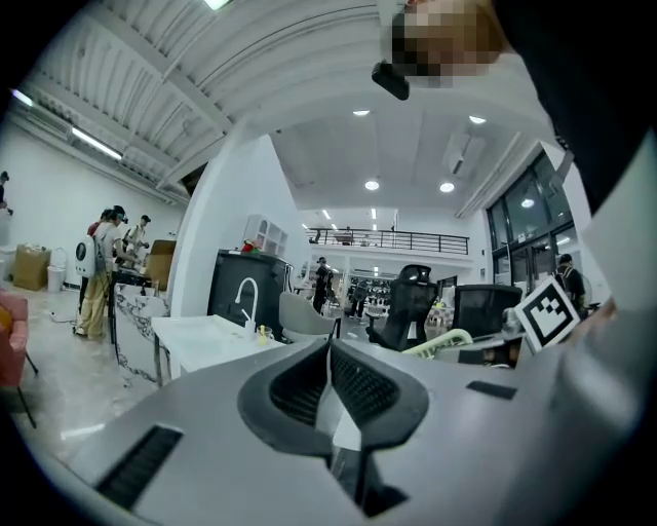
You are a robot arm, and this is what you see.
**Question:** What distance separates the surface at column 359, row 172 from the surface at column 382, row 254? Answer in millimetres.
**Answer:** 3528 mm

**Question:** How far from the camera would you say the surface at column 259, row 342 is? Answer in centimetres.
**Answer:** 73.1 cm

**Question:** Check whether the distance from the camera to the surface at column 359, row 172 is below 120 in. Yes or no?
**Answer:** no

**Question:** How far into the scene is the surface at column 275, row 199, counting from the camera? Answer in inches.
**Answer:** 125.2 in

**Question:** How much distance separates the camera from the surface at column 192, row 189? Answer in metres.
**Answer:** 2.396 m

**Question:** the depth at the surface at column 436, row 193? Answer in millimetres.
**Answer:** 5546 mm

